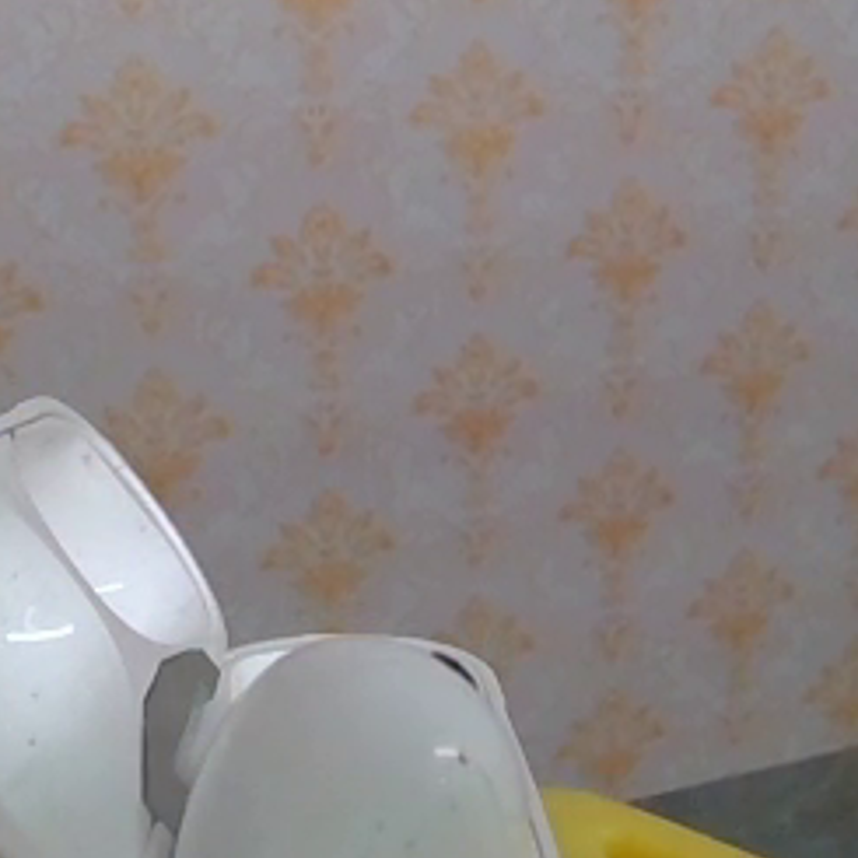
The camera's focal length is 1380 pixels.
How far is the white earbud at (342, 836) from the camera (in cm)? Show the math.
Real size ≈ 1.6 cm
Edges: (180, 836), (534, 836)
Size in pixels = 534 - 180 = 354 px
Distance from the camera = focal length · real size / size in pixels = 1380 · 1.6 / 354 = 6.2 cm
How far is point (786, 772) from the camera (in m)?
0.708
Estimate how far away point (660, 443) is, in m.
0.643
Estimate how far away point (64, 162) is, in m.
0.525
